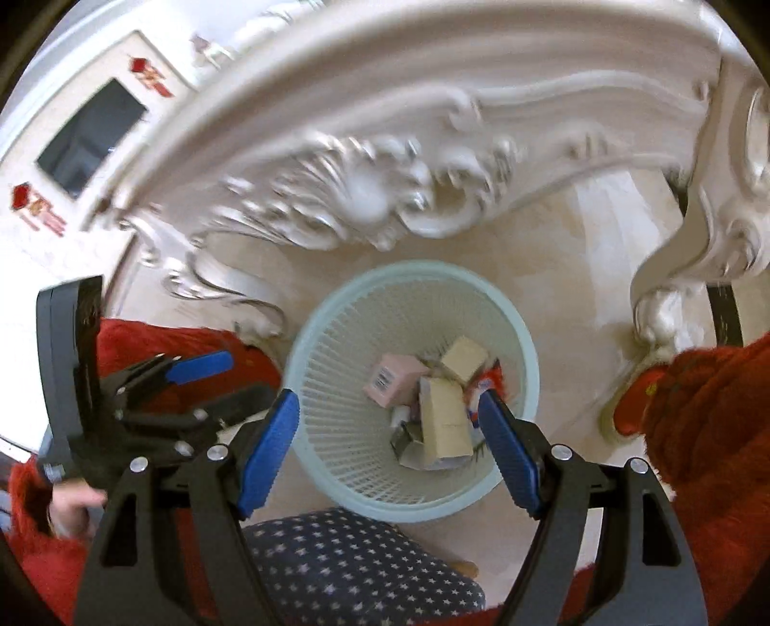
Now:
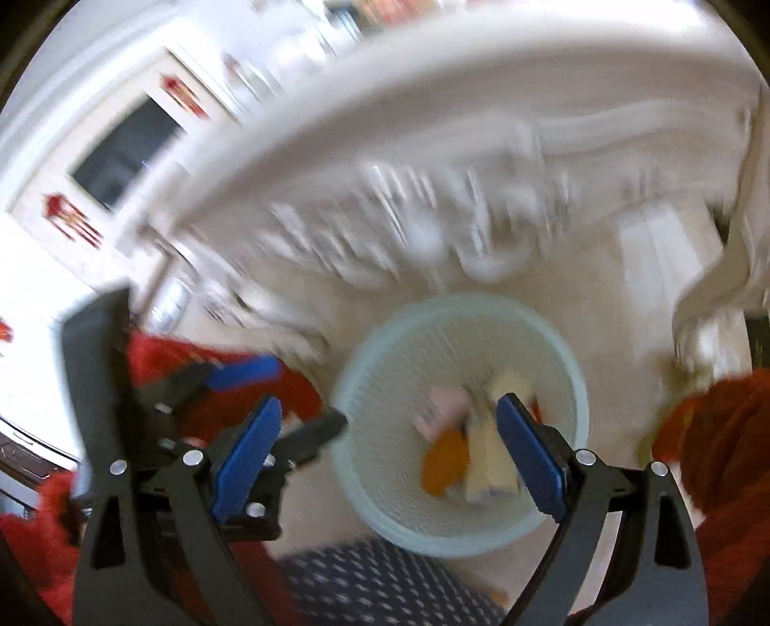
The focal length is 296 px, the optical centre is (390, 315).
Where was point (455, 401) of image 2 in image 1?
[407, 367]
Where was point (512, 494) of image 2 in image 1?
[468, 458]
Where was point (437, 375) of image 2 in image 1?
[390, 344]
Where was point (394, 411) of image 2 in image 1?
[348, 380]
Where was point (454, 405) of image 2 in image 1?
[407, 371]
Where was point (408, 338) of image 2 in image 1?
[359, 306]
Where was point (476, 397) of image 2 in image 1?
[429, 364]
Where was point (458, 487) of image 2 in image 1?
[415, 454]
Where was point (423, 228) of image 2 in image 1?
[368, 197]
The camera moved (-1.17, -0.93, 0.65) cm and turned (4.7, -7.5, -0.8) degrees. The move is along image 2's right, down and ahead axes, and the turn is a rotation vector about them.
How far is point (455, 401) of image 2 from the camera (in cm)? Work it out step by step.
In image 1: (407, 367)
Lens distortion: small
With the camera's turn undone = (407, 367) rotated by (-4.7, 7.5, 0.8) degrees = (446, 394)
Disparity in x = 446 - 455 = -9 px, too small to triangulate
Depth by eye ≈ 37.3 cm
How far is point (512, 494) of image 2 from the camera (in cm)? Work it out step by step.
In image 1: (468, 458)
Lens distortion: too large to triangulate
Depth by eye ≈ 27.2 cm
